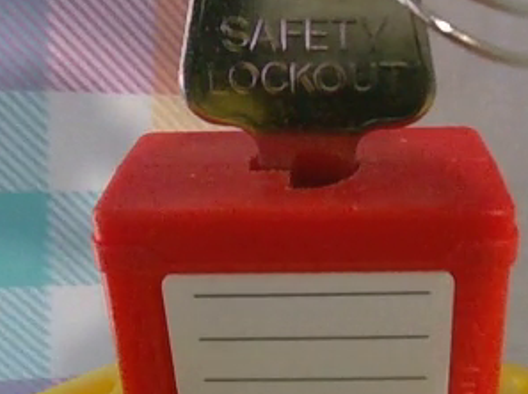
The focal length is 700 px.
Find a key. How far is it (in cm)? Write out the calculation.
Position in the image: (308, 57)
Edge pixels: (189, 11), (428, 49)
Apparent size = sqrt((428 - 189)**2 + (49 - 11)**2) = 242 px
Physical size ~ 2.4 cm
Distance = focal length * physical size / apparent size = 700 * 2.4 / 242 = 6.9 cm
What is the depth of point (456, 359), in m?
0.065
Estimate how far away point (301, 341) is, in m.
0.064
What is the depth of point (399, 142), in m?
0.075
